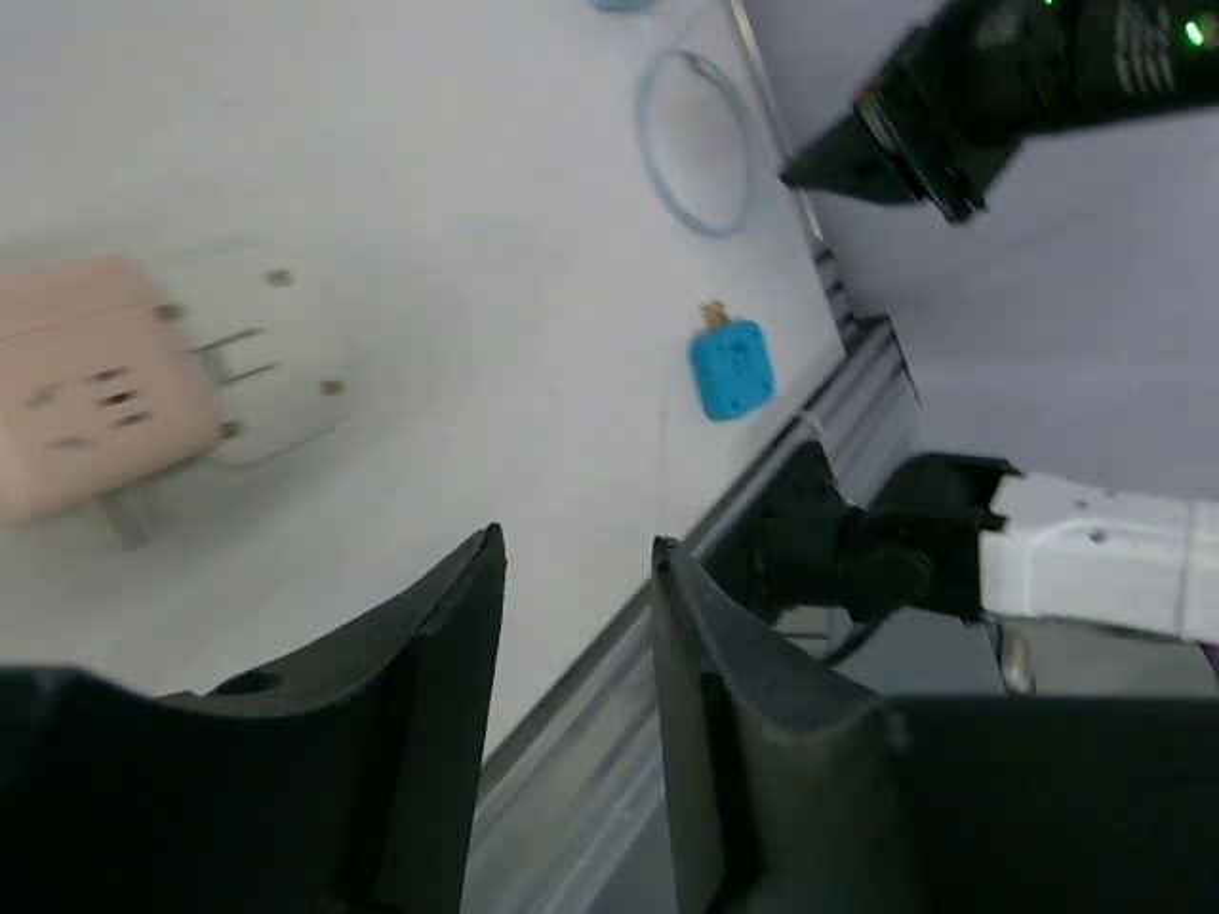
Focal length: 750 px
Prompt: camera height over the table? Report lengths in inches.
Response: 11.0

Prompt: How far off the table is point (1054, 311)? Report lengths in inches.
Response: 5.2

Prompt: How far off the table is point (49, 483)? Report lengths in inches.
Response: 2.2

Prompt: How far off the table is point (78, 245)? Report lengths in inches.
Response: 0.0

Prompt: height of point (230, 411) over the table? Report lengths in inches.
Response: 1.2

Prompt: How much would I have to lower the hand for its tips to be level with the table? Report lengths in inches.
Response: 6.7

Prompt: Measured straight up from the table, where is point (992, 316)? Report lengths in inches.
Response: 3.4

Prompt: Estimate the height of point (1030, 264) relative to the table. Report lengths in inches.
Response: 4.9

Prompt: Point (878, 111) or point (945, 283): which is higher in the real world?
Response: point (878, 111)

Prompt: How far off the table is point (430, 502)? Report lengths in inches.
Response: 0.0

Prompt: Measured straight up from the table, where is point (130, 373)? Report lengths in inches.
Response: 2.2

